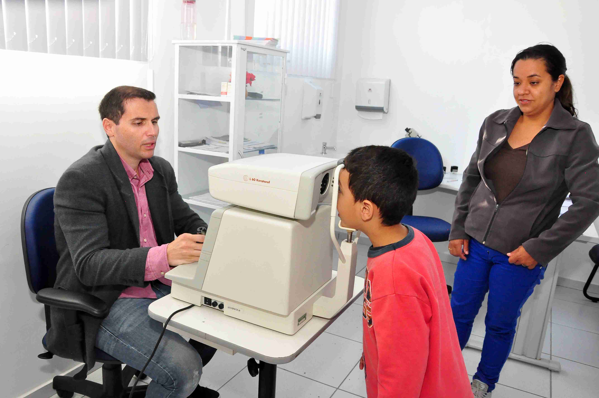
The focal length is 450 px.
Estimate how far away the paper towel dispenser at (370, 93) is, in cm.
380.3
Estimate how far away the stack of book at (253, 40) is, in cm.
249.0
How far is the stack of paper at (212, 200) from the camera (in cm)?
255.7
